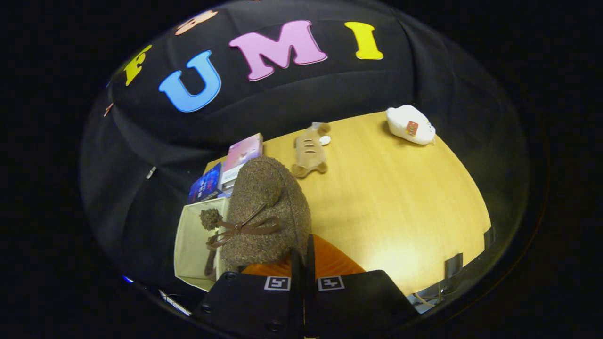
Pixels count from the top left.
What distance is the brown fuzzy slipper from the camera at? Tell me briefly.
The brown fuzzy slipper sits about 12.6 centimetres away.
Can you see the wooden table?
yes
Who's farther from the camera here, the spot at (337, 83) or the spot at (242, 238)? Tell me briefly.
The spot at (337, 83) lies farther out.
